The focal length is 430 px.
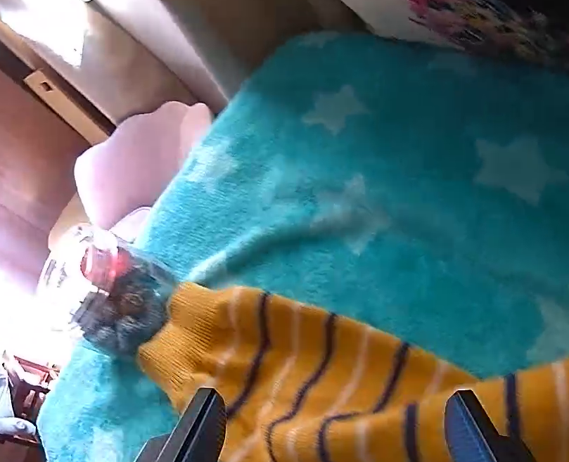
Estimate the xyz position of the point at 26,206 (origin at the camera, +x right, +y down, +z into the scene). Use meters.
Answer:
(-0.986, -0.120, 1.441)

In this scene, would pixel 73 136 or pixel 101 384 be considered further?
pixel 73 136

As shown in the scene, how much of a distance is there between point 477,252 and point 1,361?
1.675 m

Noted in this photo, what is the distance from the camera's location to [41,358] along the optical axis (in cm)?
165.2

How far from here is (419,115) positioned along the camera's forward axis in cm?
28.0

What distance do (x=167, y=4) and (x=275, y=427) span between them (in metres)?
0.370

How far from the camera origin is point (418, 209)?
232 millimetres

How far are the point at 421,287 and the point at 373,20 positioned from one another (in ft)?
0.729

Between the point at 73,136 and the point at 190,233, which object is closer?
the point at 190,233

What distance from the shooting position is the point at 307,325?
226mm

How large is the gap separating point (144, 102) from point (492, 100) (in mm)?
865

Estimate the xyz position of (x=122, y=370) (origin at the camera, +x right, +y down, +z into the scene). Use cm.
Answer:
(-12.8, 10.4, 30.7)

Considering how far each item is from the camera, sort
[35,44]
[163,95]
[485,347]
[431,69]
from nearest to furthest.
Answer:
[485,347], [431,69], [35,44], [163,95]

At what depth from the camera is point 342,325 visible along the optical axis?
0.711 ft

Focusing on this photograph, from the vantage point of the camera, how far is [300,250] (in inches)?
10.77

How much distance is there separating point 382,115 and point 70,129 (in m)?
1.493

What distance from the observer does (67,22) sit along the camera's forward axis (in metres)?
0.758

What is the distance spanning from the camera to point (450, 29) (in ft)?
0.808

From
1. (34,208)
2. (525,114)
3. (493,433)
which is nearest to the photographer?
(493,433)

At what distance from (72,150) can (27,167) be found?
0.192 m

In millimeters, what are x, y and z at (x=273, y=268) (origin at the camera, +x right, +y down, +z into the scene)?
(-7, 24, 278)

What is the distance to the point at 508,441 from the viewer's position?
0.245ft

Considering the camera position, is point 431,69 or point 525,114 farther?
point 431,69
